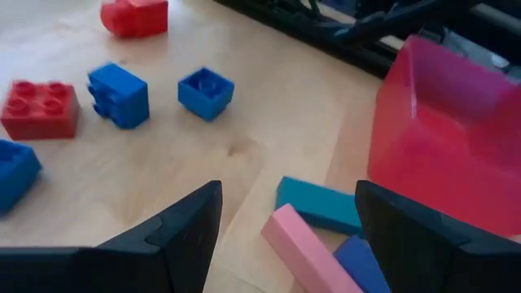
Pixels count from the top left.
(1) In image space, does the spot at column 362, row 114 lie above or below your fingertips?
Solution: above
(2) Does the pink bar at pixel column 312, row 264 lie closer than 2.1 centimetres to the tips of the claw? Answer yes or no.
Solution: no
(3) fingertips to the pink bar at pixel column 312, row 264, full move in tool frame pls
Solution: 1.5 centimetres right, then 4.6 centimetres down, then 1.0 centimetres forward
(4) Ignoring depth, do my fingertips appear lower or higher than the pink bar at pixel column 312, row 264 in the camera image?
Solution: higher
